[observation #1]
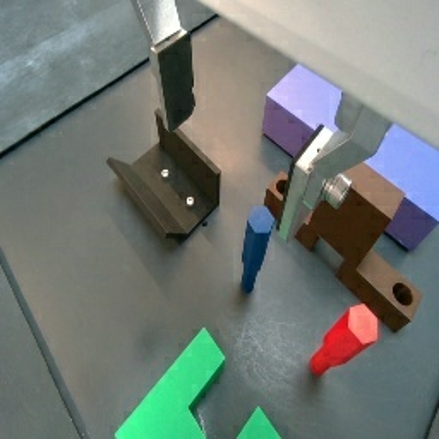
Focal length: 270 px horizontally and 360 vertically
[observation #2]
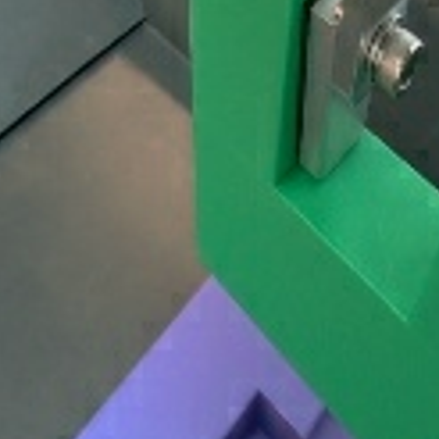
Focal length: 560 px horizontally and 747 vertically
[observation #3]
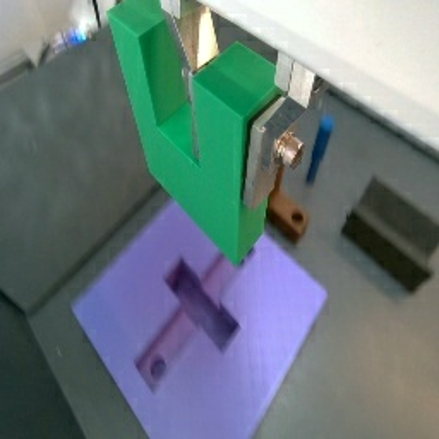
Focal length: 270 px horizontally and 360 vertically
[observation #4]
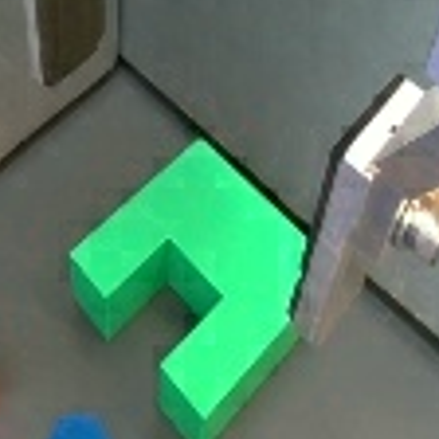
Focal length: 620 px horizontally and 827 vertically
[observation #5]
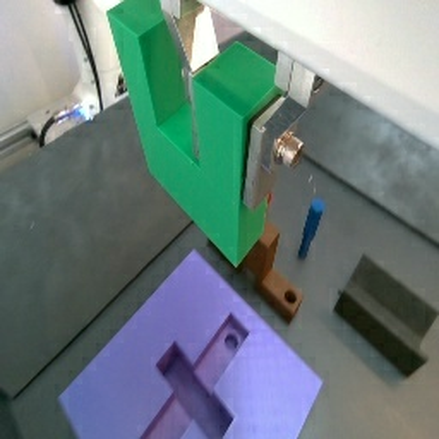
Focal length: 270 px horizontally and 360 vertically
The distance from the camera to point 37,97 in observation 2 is 51.3 cm.
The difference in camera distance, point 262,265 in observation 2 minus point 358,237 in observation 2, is 2.8 cm.
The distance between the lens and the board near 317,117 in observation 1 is 34.9 cm.
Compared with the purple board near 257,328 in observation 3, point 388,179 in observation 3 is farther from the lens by 16.4 cm.
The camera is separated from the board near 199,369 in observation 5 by 35.8 cm.
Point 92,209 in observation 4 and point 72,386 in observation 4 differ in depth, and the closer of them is point 72,386 in observation 4.
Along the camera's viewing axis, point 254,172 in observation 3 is 12.7 cm out.
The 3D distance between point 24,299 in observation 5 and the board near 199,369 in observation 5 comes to 25.4 cm.
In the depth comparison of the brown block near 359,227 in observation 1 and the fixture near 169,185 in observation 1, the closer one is the brown block.
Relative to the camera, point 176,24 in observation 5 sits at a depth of 11.8 cm.
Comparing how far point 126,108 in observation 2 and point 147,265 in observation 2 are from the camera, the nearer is point 147,265 in observation 2.
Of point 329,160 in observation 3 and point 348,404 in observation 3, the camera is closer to point 348,404 in observation 3.
